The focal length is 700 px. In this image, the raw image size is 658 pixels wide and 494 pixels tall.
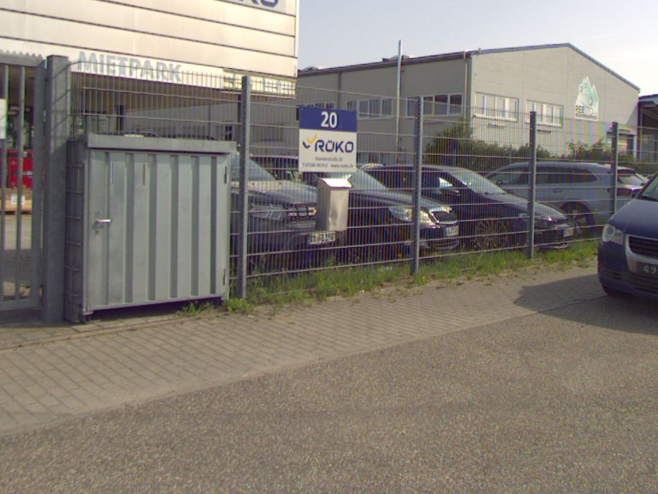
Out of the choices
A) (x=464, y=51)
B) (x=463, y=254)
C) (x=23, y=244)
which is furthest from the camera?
(x=464, y=51)

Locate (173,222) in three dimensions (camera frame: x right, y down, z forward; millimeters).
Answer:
(-1353, -205, 6015)

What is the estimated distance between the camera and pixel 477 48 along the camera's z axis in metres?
36.3

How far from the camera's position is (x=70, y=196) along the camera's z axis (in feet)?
18.5

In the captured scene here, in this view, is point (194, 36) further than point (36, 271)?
Yes

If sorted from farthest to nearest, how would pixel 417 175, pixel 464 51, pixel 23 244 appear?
pixel 464 51, pixel 417 175, pixel 23 244

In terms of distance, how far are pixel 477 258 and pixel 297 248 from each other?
3.35m

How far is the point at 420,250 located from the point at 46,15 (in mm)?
10526

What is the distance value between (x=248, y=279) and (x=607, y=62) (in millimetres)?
45133

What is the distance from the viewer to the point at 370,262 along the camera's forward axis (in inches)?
337

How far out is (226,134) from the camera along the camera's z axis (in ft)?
20.7

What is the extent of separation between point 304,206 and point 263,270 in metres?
0.81

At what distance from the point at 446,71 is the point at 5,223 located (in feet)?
113

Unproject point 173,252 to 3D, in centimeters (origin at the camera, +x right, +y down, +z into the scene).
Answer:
(-135, 4, 602)

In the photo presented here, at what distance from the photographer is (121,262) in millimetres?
5714

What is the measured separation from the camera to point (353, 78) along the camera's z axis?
140 feet

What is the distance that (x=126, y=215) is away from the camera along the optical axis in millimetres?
5716

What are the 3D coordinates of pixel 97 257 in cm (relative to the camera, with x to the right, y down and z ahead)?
(-186, 9, 556)

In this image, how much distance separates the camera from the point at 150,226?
19.3 feet

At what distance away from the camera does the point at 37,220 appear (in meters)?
5.57

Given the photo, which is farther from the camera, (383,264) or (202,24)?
(202,24)

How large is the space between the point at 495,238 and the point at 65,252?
7.04m

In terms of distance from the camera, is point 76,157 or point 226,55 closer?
point 76,157
